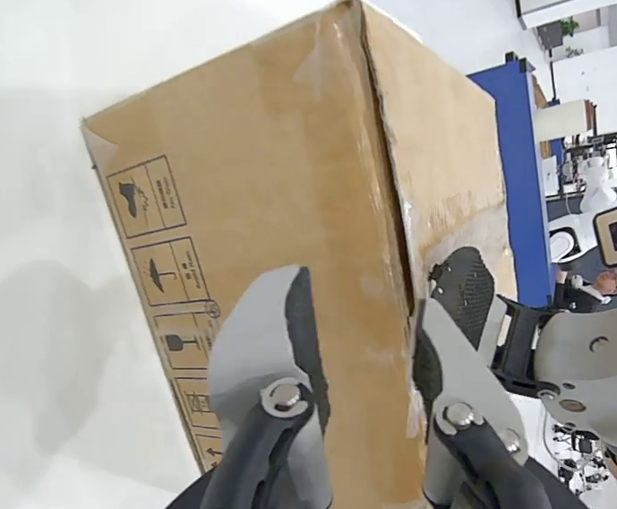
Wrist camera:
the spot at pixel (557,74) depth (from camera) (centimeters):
678.6
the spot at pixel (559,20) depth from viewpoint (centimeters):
662.5
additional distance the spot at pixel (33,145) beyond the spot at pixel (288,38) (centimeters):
5.5
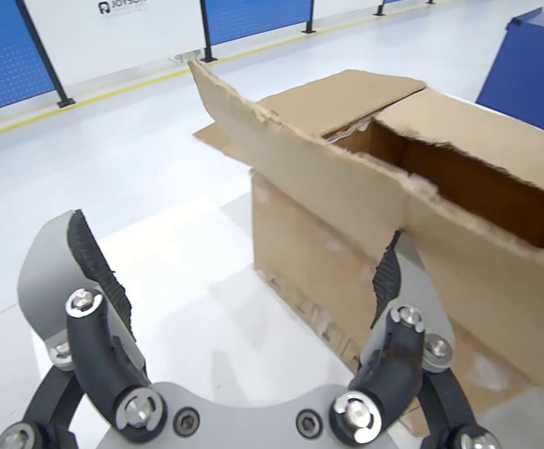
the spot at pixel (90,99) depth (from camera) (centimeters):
235.5
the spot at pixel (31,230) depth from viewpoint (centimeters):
129.9
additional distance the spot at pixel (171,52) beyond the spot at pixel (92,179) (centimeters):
105.5
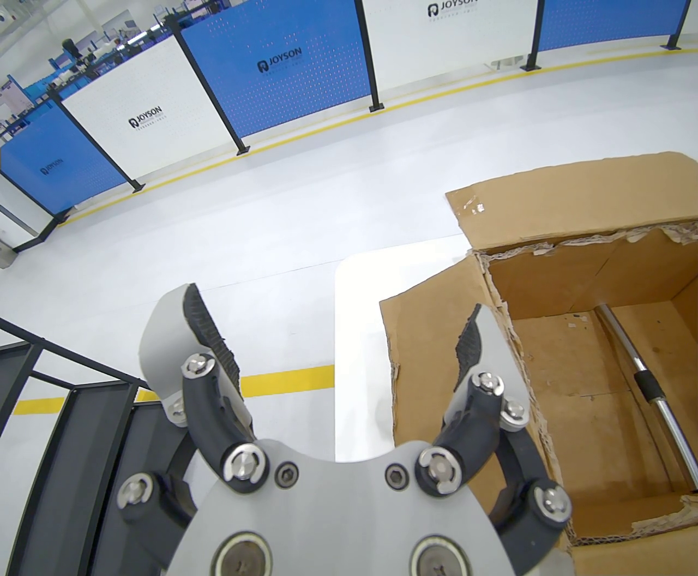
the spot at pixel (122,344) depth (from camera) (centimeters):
155.0
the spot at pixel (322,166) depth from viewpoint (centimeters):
210.6
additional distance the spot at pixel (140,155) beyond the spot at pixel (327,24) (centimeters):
71.9
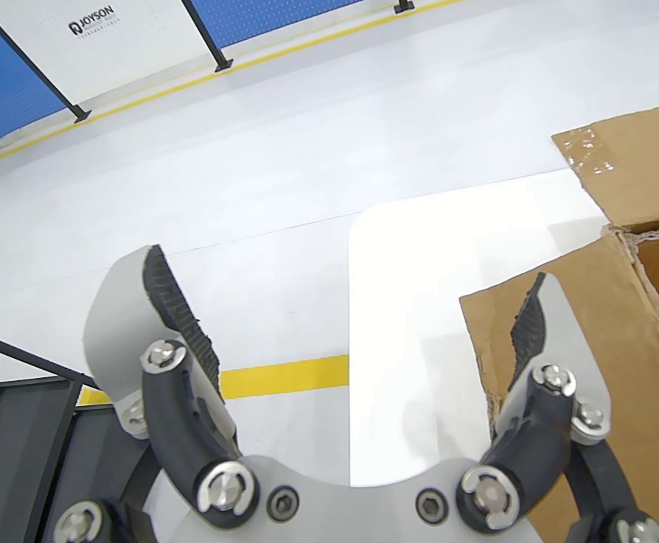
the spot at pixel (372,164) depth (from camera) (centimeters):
159.2
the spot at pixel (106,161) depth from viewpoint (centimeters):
240.1
